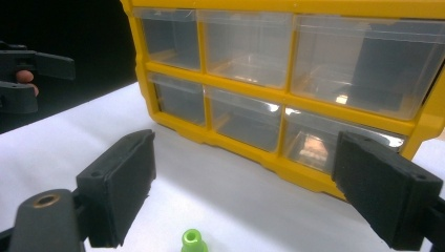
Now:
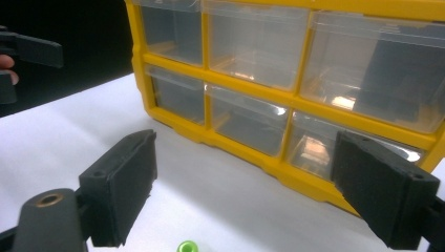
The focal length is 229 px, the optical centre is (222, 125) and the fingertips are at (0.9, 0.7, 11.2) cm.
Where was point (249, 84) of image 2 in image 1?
[244, 84]
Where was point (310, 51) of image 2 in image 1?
[296, 52]
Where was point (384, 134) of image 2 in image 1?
[370, 124]
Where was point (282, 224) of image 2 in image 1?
[281, 214]
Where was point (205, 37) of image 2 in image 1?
[201, 44]
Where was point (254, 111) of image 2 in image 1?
[250, 110]
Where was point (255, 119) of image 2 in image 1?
[254, 118]
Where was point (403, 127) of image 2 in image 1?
[386, 116]
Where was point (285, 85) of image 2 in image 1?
[277, 84]
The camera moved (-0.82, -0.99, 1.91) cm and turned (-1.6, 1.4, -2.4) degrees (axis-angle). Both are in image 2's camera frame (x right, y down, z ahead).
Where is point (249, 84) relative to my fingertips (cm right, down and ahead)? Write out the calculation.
In image 1: (244, 84)
Lens distortion: small
With the camera's turn undone = (244, 84) rotated by (1.6, -1.4, 2.4) degrees = (240, 78)
Disparity in x = 240 - 249 = -9 px, too small to triangulate
Estimated depth ≈ 26.5 cm
Right of the camera = (x - centre x) · depth / focal length = (249 - 222) · 26.5 / 229 = 3.1 cm
Down from the camera = (y - centre y) · depth / focal length = (84 - 125) · 26.5 / 229 = -4.7 cm
From the fingertips = (right, down, depth) - fingertips = (3.1, -4.7, 26.5) - (0.9, 0.7, 11.2) = (2.2, -5.4, 15.3) cm
Between the fingers? no
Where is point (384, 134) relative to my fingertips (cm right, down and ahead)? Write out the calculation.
In image 1: (370, 124)
Lens distortion: small
With the camera's turn undone = (370, 124) rotated by (1.6, -1.4, 2.4) degrees = (362, 124)
Disparity in x = 362 - 384 = -22 px
Pixels from centre = 362 - 222 = 140 px
Depth = (focal length · move right - pixels from centre · move ahead) / disparity = (229 · (-0.82) - 140 · 1.91) / (-22) = (-187.78 - 267.4) / (-22) = -455.18 / (-22) = 20.7 cm
Right of the camera ≈ 14.9 cm
Down from the camera ≈ 0.8 cm
From the fingertips = (right, down, depth) - fingertips = (14.9, 0.8, 20.7) - (0.9, 0.7, 11.2) = (14.0, 0.1, 9.5) cm
Between the fingers? no
